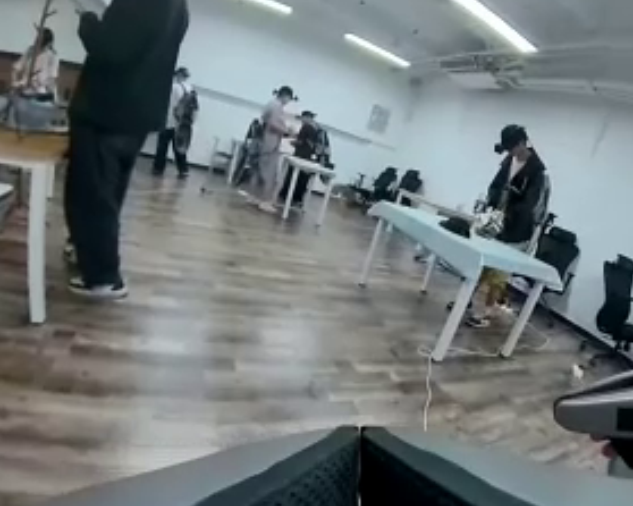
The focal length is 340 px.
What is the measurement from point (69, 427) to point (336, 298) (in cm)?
190.1

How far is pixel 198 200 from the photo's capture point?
4.099 meters

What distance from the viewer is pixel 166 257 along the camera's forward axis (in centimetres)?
235.9

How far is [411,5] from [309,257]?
4064mm

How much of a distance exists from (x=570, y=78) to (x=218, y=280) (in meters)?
4.742

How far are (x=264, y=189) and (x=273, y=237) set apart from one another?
1.363 m

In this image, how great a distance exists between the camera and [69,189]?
1387 millimetres

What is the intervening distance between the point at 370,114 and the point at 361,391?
606.2 centimetres

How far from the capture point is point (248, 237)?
3.312 meters

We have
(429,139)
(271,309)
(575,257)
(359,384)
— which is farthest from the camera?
(429,139)

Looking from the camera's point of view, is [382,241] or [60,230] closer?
[60,230]

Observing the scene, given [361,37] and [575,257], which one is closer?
[575,257]

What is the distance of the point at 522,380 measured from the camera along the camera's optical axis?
2.013 m

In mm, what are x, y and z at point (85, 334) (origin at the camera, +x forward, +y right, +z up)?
(1359, -1019, -352)

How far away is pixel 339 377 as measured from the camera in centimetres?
161.9

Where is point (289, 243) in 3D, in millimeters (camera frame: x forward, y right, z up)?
(3489, -278, 93)

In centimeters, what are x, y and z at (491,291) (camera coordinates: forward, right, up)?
(287.2, 159.0, -35.6)

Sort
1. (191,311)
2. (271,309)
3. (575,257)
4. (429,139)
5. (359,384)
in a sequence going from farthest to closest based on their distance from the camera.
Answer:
(429,139) > (575,257) > (271,309) > (191,311) > (359,384)

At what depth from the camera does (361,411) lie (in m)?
1.422

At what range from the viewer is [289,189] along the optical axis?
4.555 meters

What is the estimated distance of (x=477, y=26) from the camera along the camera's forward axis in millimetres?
3964

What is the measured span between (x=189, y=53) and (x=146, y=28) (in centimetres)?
517.7

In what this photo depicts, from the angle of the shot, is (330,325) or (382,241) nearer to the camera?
(330,325)
